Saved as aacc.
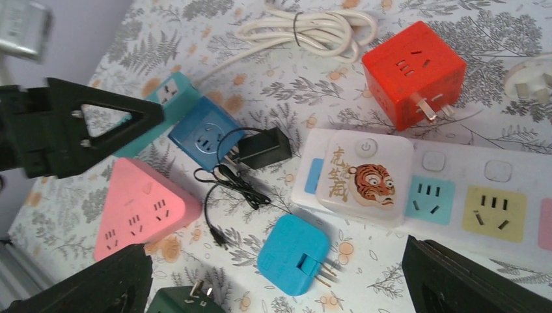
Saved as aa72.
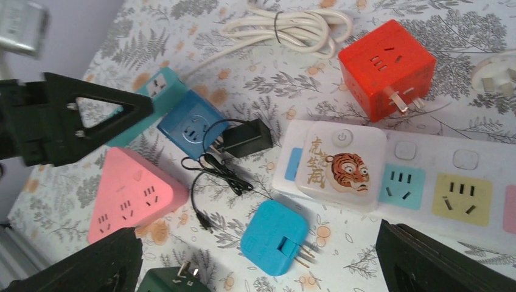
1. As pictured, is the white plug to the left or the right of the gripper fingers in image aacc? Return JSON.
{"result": "right"}
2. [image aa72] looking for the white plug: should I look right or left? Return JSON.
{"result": "right"}
